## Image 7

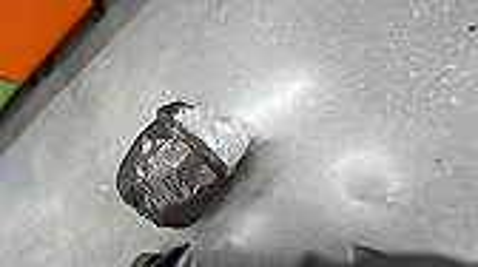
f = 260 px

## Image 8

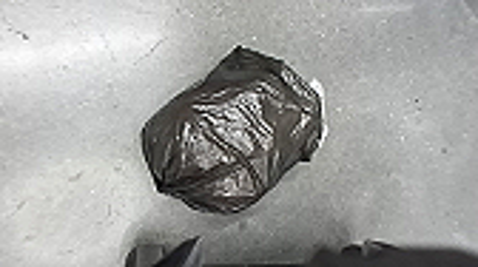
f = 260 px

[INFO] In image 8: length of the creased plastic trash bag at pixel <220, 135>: 32.8 centimeters.
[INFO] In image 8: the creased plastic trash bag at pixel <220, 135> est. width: 23.2 centimeters.
